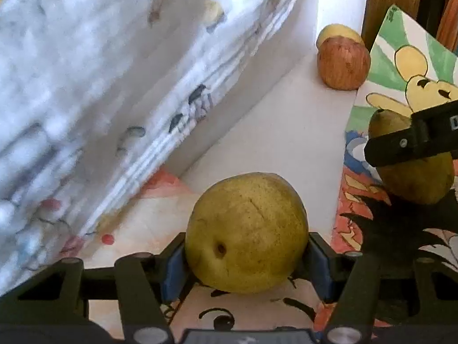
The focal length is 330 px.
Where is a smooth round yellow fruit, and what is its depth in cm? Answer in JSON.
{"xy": [248, 229], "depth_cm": 11.8}
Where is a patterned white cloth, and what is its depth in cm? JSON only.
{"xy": [30, 117], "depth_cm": 8.1}
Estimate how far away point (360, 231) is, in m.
0.203
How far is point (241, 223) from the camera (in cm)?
11.9
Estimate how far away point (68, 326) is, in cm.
5.7
